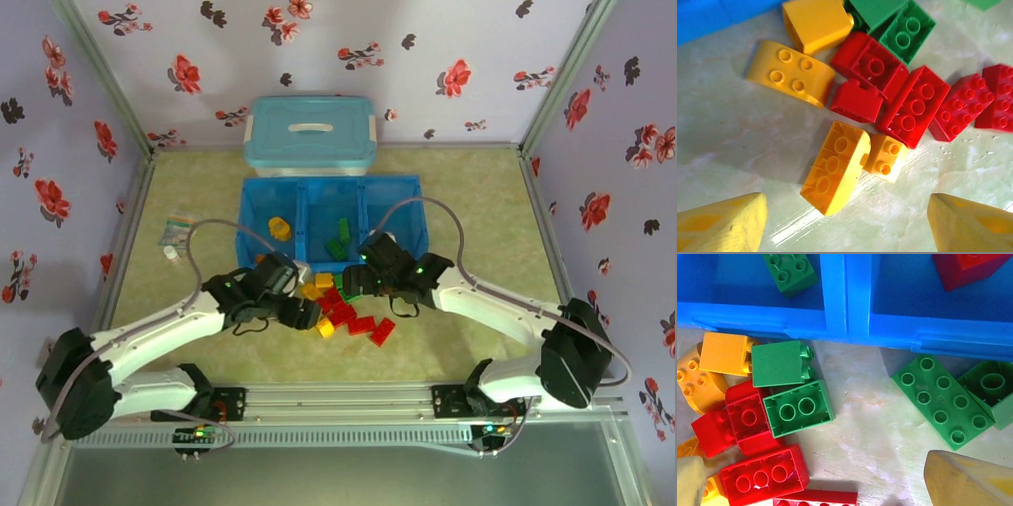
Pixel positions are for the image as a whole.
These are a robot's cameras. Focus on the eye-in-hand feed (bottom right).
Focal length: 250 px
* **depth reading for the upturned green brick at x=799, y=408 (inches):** 7
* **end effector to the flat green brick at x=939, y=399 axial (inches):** 3
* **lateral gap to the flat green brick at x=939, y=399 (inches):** 3 right
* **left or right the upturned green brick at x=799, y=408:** left
